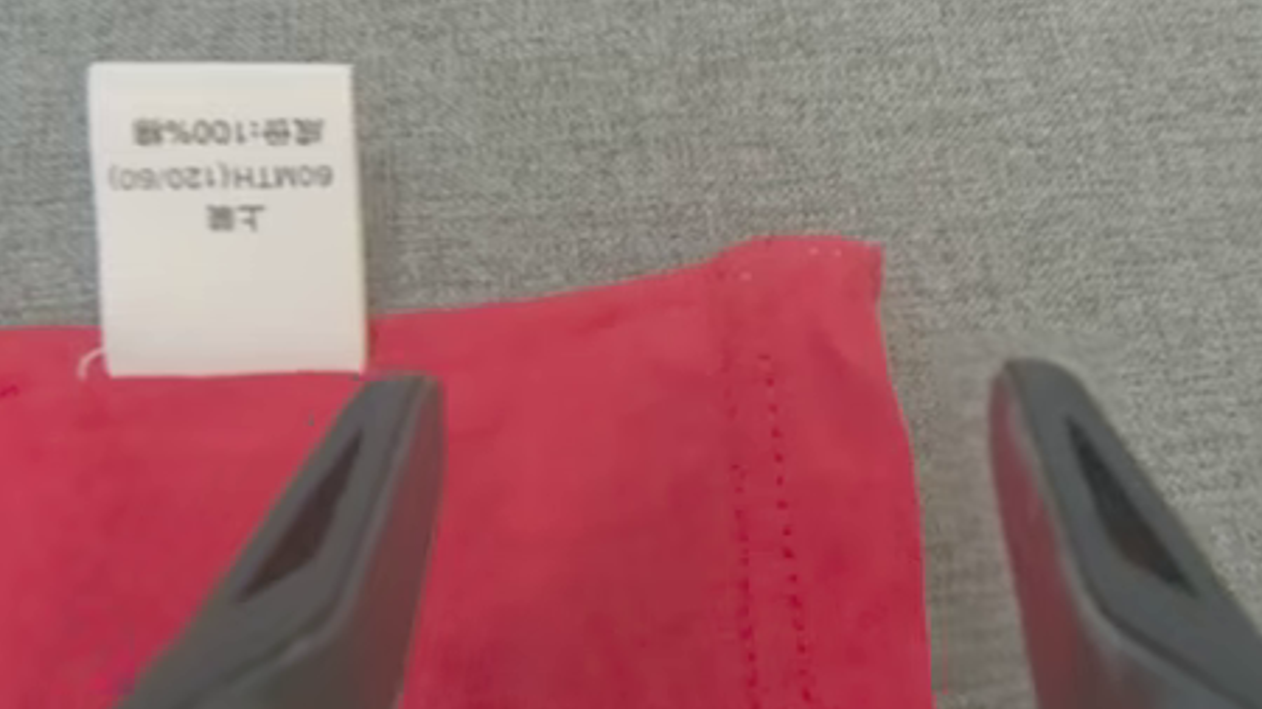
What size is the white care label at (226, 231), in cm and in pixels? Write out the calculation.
Real size ≈ 3.2 cm
Endpoints: (220, 66), (233, 374)
Size in the image = √((233 - 220)² + (374 - 66)²) = 308 px
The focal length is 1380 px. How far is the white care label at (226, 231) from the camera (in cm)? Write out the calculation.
Distance = focal length · real size / size in the image = 1380 · 3.2 / 308 = 14.3 cm
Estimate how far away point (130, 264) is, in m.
0.140
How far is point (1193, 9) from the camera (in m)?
0.185
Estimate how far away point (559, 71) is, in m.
0.176
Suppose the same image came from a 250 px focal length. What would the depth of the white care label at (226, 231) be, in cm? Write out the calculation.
Distance = focal length · real size / size in the image = 250 · 3.2 / 308 = 2.6 cm
